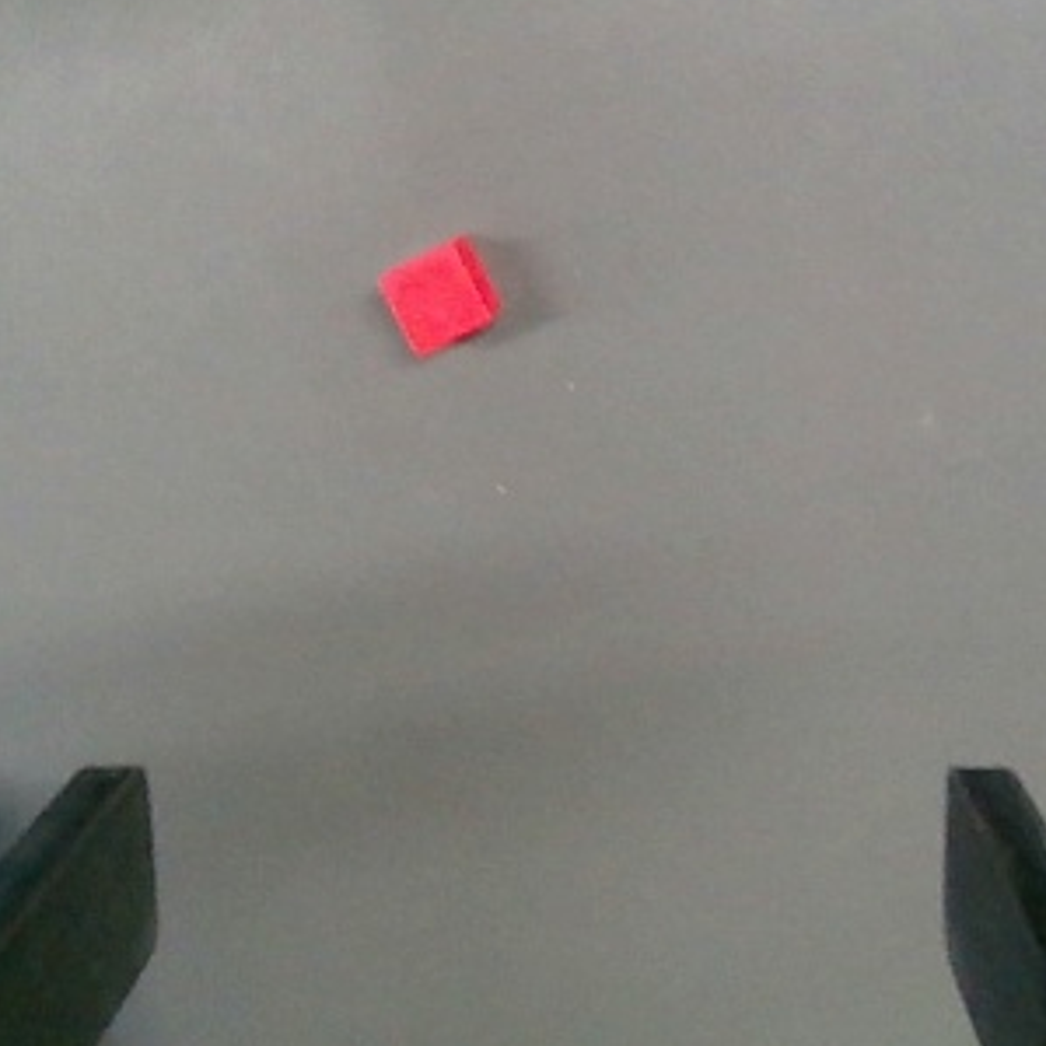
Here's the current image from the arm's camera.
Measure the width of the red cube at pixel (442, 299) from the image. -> roughly 4.4cm
